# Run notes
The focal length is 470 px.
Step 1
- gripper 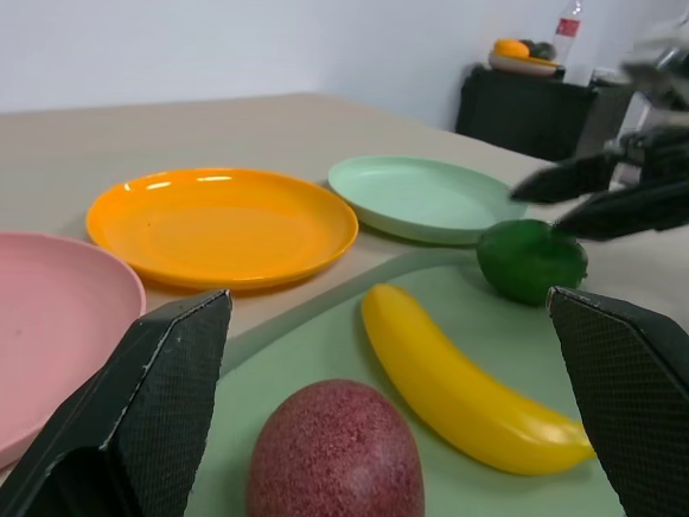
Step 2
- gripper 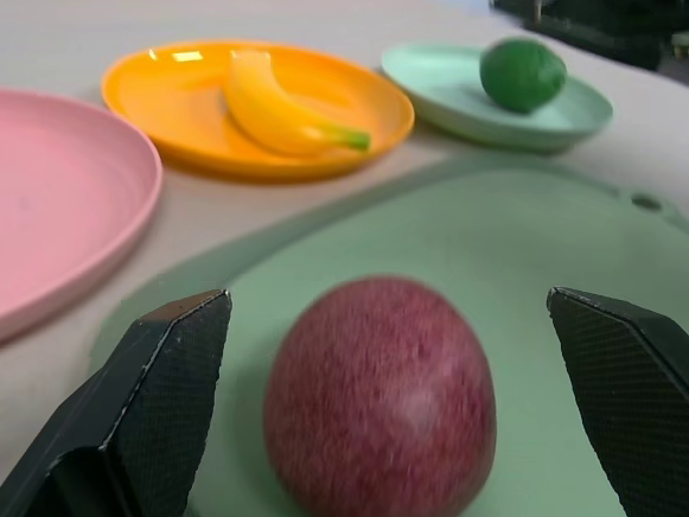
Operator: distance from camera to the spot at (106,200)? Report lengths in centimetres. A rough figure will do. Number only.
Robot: 21
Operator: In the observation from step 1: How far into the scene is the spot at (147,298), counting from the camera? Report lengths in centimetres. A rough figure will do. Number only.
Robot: 28
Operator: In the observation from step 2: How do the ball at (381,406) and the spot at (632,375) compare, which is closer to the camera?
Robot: spot at (632,375)
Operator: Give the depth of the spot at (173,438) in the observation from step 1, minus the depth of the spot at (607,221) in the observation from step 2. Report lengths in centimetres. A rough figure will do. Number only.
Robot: -19
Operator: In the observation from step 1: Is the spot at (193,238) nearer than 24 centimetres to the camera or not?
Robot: No.
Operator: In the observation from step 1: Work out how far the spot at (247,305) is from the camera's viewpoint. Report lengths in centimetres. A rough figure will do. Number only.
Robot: 28
